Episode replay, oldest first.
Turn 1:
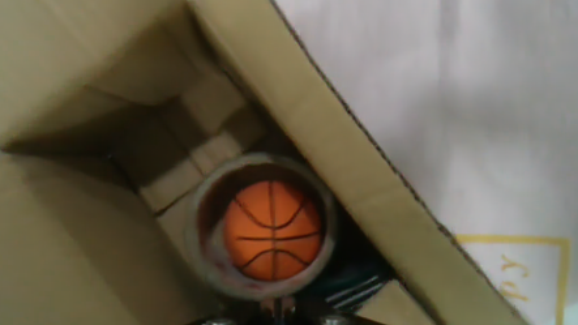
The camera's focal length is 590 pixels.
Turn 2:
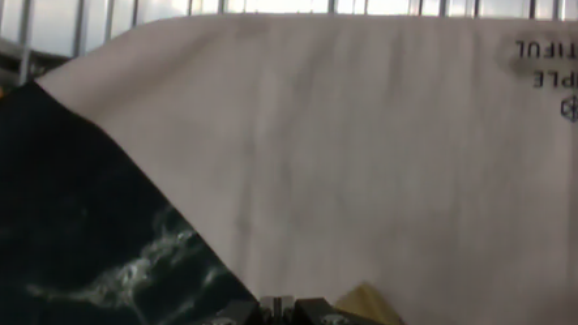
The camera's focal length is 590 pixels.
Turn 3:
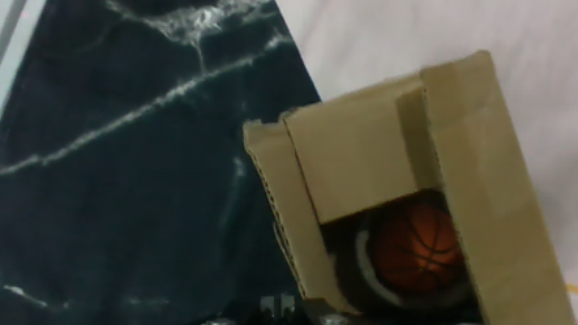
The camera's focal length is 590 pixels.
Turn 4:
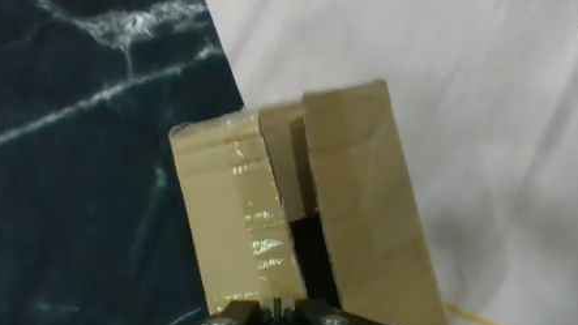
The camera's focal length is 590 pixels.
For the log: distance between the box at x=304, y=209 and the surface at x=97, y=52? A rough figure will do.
23 centimeters

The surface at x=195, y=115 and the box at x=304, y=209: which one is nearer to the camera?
The box at x=304, y=209

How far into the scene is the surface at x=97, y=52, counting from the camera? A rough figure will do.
43 centimeters

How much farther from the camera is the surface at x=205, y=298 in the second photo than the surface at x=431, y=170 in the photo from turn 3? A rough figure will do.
12 centimeters

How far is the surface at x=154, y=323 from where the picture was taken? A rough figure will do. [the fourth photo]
43 centimeters

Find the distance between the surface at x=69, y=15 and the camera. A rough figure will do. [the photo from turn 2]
42 centimeters

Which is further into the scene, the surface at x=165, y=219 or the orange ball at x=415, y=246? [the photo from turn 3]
The surface at x=165, y=219

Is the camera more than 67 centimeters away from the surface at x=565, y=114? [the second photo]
Nope

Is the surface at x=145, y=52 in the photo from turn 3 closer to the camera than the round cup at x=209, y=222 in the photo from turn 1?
Nope

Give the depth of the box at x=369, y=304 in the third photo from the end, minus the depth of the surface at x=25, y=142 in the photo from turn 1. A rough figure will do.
13 centimeters

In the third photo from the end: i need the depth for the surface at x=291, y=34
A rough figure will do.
41 centimeters

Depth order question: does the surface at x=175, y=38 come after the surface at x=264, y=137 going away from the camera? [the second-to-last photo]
Yep

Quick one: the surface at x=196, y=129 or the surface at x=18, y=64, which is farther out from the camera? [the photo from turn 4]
The surface at x=18, y=64

